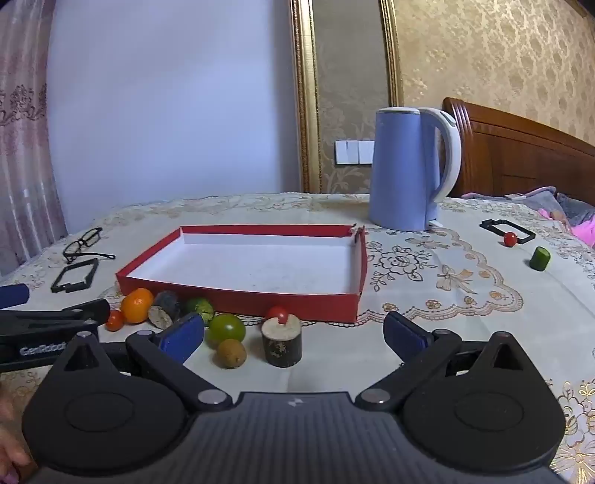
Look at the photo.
**Question:** What's the camera's distance to pixel <304, 270> in cm? A rough figure will do. Say it as you would aloud.
**Answer:** Thirty-eight centimetres.

**Question:** Does pixel <435, 118> appear deeper in the image than pixel <198, 223>? True or false?
**Answer:** False.

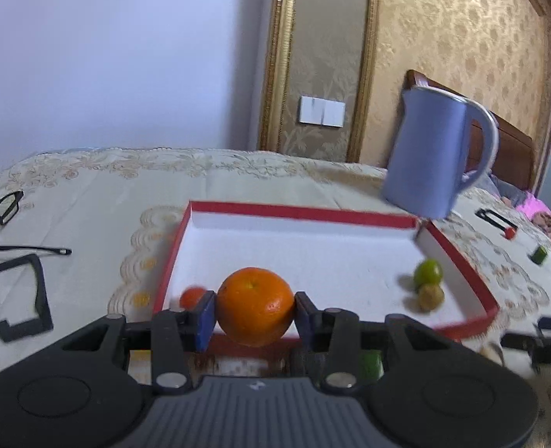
**Question:** What's the camera's distance to pixel <356, 176> in cm? A rough figure will do. Say it as you would aloud.
**Answer:** Sixty-three centimetres.

**Question:** Does pixel <52, 240> appear deeper in the image than pixel <404, 81>? True or false?
**Answer:** False.

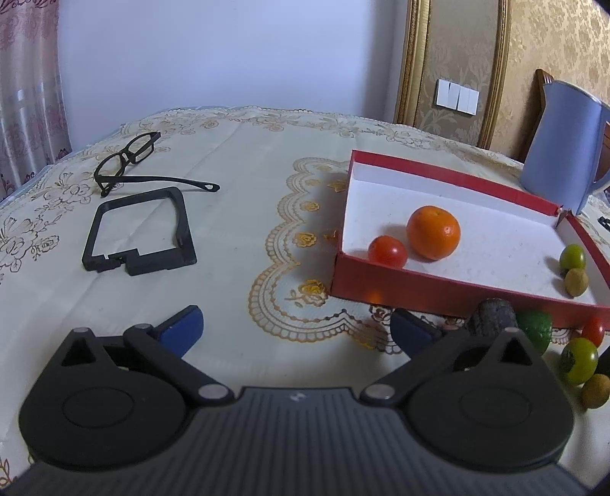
**Question:** What's the camera's distance to pixel <87, 63> in cm? A rough figure will do. Say it as you would aloud.
**Answer:** Sixty-six centimetres.

**Question:** Does pixel <437, 192> appear deeper in the image than pixel <491, 305>? True or false?
**Answer:** True.

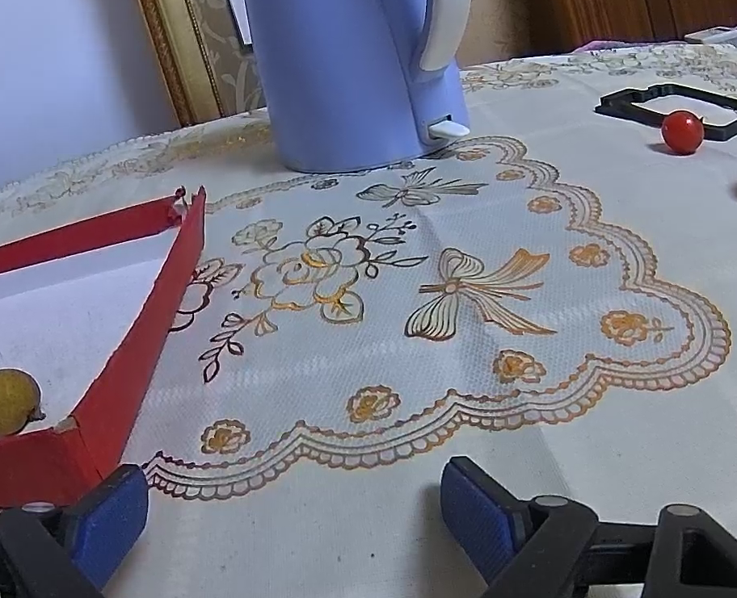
**Question:** What's the camera's distance to pixel <220, 206> in cm? A rough figure will do. Say it as you would aloud.
**Answer:** Forty centimetres.

**Question:** Does pixel <256, 232> appear deeper in the image than pixel <721, 319>? True or false?
**Answer:** True.

